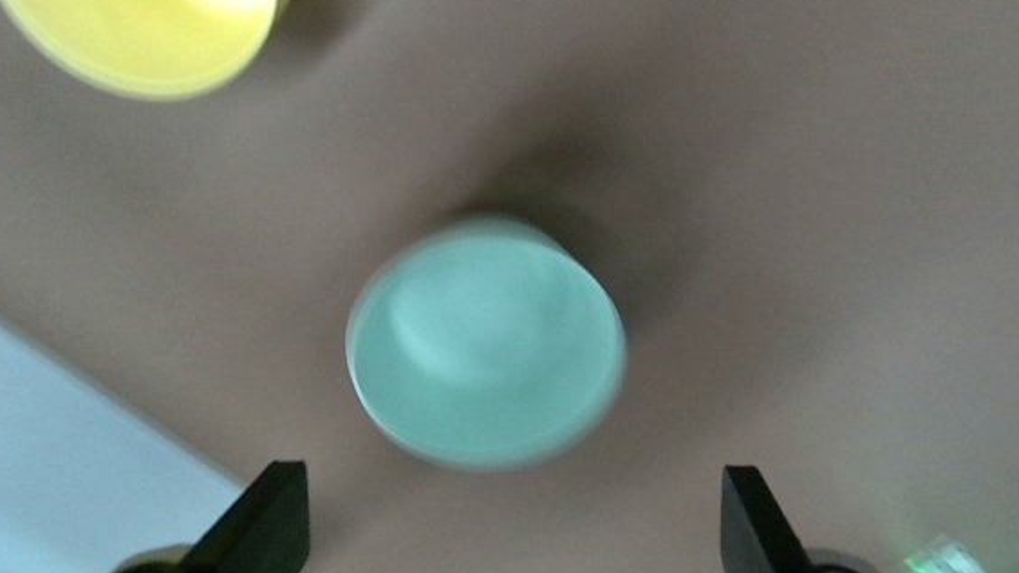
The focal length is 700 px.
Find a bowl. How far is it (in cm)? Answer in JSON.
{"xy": [485, 342], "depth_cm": 33.9}
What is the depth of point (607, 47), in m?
0.29
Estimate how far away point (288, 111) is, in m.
0.29
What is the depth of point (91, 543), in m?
0.36
